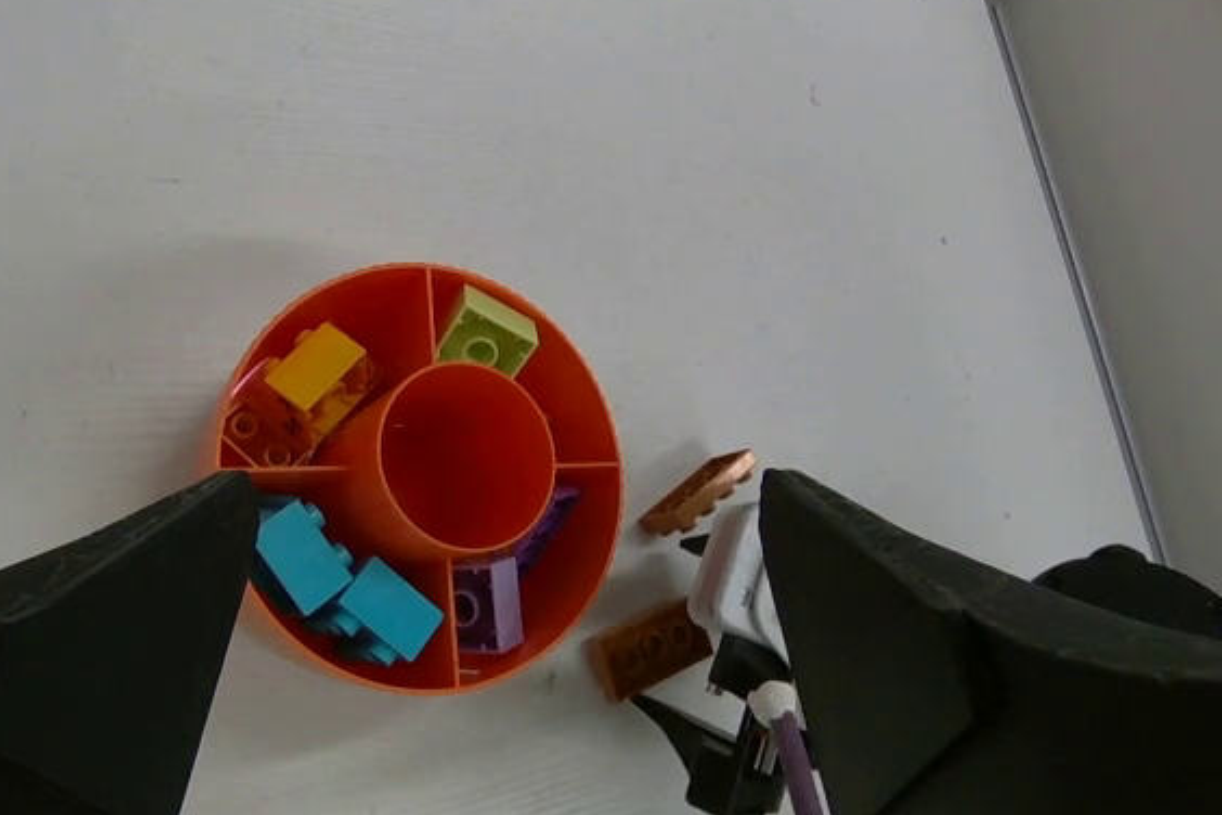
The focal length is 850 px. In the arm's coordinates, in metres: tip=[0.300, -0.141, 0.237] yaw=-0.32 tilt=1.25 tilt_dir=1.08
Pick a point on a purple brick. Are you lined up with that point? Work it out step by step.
Purple brick: at (484, 605)
Where the gripper would land if lowered straight down: (310, 571)
Offset right in the picture ≈ 0.065 m
Offset up in the picture ≈ -0.008 m
Picture right, in the arm's axes = (cos(yaw), sin(yaw)) = (cos(-0.32), sin(-0.32)) = (0.949, -0.315)
Picture up, in the arm's axes = (-sin(yaw), cos(yaw)) = (0.315, 0.949)
Move = offset right · picture right + offset up · picture up = 0.065 · (0.949, -0.315) + (-0.008) · (0.315, 0.949) = (0.059, -0.028) m
Goal = tip + move = (0.300, -0.141) + (0.059, -0.028) = (0.359, -0.169) m
Length of the move = √(0.059² + (-0.028)²) = 0.065 m
Lined up (within 0.02 m)? 0.065 ≥ 0.02, so no
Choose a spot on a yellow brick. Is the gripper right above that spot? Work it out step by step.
Yellow brick: at (319, 367)
Where the gripper would land if lowered straight down: (310, 571)
Offset right in the picture ≈ -0.001 m
Offset up in the picture ≈ 0.069 m
Picture right, in the arm's axes = (cos(yaw), sin(yaw)) = (cos(-0.32), sin(-0.32)) = (0.949, -0.315)
Picture up, in the arm's axes = (-sin(yaw), cos(yaw)) = (0.315, 0.949)
Move = offset right · picture right + offset up · picture up = -0.001 · (0.949, -0.315) + 0.069 · (0.315, 0.949) = (0.021, 0.066) m
Goal = tip + move = (0.300, -0.141) + (0.021, 0.066) = (0.321, -0.075) m
Length of the move = √(0.021² + 0.066²) = 0.069 m
Lined up (within 0.02 m)? 0.069 ≥ 0.02, so no
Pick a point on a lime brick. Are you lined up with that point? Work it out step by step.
Lime brick: at (484, 328)
Where the gripper would land if lowered straight down: (310, 571)
Offset right in the picture ≈ 0.056 m
Offset up in the picture ≈ 0.090 m
Picture right, in the arm's axes = (cos(yaw), sin(yaw)) = (cos(-0.32), sin(-0.32)) = (0.949, -0.315)
Picture up, in the arm's axes = (-sin(yaw), cos(yaw)) = (0.315, 0.949)
Move = offset right · picture right + offset up · picture up = 0.056 · (0.949, -0.315) + 0.090 · (0.315, 0.949) = (0.081, 0.068) m
Goal = tip + move = (0.300, -0.141) + (0.081, 0.068) = (0.381, -0.073) m
Length of the move = √(0.081² + 0.068²) = 0.106 m
Lined up (within 0.02 m)? 0.106 ≥ 0.02, so no
